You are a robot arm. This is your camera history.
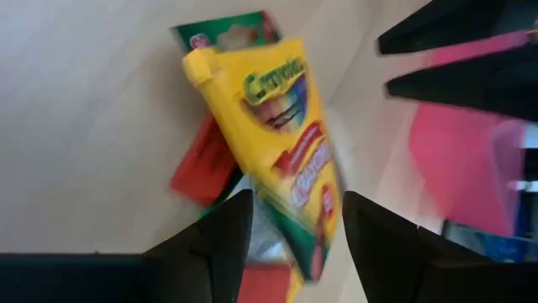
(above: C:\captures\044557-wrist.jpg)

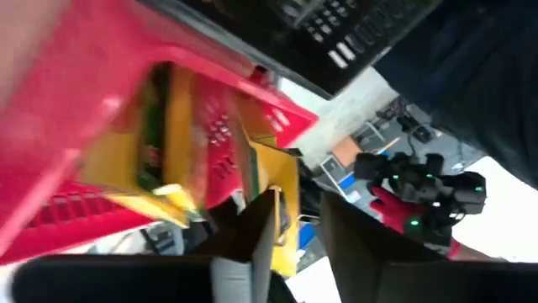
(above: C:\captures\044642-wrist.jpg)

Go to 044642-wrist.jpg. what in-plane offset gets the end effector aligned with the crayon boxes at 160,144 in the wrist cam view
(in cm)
left: 5.4 cm; up: 2.2 cm
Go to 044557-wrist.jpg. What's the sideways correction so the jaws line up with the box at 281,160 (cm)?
left: 0.6 cm
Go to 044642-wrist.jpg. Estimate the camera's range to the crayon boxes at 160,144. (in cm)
~10.7 cm
